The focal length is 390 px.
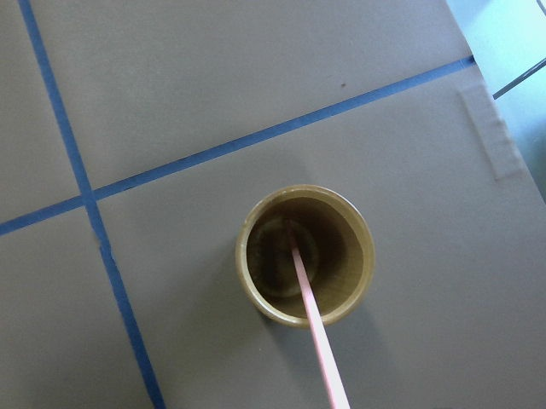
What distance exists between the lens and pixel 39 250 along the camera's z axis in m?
0.339

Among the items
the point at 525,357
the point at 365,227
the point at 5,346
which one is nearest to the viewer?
the point at 365,227

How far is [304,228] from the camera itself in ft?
1.151

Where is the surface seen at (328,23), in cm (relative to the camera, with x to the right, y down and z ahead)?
(5.4, -18.0, 39.5)

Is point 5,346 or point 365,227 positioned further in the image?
point 5,346

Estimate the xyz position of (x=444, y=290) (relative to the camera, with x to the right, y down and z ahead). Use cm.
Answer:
(15.6, 8.0, 36.3)

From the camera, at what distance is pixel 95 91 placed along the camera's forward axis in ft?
1.194

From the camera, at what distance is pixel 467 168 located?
0.383 meters

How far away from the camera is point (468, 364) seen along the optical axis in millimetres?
354

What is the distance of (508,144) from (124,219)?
37.4cm

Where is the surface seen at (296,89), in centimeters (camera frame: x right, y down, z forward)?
(2.2, -11.0, 38.1)

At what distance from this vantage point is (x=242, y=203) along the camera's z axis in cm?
36.0

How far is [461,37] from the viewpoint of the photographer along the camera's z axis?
0.405m

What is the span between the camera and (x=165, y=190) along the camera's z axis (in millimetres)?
356

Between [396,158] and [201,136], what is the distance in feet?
0.609

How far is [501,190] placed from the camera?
0.383 metres

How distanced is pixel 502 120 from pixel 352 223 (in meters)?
0.255

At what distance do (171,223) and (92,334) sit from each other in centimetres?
11.3

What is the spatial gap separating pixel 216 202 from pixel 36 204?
156 mm

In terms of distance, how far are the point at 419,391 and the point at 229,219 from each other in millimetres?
227

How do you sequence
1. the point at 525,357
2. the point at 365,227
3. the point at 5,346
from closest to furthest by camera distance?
the point at 365,227 < the point at 5,346 < the point at 525,357

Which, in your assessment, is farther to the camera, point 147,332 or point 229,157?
point 229,157

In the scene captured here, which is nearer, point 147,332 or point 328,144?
point 147,332
